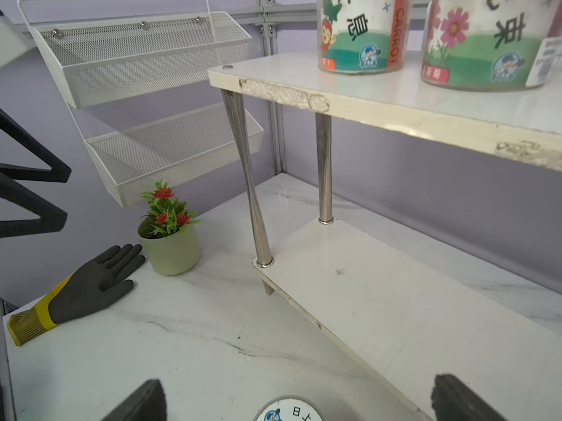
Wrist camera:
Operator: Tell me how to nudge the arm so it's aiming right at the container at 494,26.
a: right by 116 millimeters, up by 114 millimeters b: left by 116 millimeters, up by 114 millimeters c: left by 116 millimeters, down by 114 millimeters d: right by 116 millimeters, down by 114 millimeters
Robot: a: right by 116 millimeters, up by 114 millimeters
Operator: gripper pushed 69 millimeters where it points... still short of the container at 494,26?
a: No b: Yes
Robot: b: Yes
